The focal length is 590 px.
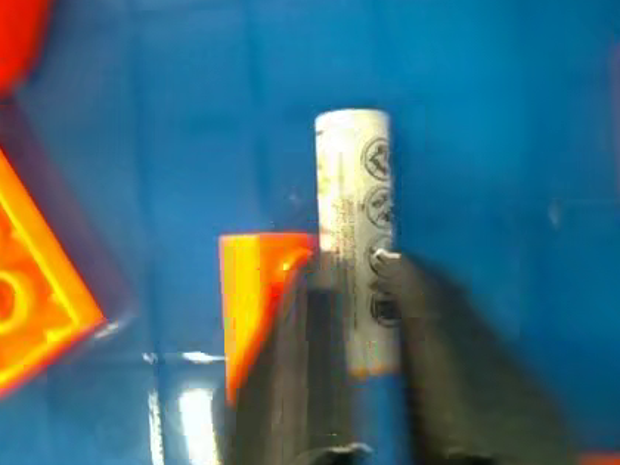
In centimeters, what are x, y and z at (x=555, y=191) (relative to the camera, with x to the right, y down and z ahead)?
(4.7, -0.8, 11.4)

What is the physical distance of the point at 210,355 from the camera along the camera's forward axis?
126 millimetres

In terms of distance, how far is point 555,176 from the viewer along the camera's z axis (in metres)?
0.11

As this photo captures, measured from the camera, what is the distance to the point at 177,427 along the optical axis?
127mm

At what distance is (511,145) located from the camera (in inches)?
4.54

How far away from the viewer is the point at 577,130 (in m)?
0.11

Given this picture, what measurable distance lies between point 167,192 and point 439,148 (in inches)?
2.31

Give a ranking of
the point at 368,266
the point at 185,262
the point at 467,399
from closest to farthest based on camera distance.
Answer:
the point at 467,399, the point at 368,266, the point at 185,262

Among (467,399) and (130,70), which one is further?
(130,70)

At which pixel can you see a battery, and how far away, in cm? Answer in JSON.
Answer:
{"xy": [355, 216], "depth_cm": 10.2}

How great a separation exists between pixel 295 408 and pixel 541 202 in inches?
2.79

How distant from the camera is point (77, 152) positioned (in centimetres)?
13.0

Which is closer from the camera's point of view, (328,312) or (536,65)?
(328,312)

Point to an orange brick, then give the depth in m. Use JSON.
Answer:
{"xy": [259, 275], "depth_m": 0.109}

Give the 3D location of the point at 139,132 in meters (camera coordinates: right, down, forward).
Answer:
(-0.038, -0.023, 0.128)

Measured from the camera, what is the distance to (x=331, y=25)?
0.399ft

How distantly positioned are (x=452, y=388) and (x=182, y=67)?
0.302 ft

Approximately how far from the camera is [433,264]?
0.354 ft
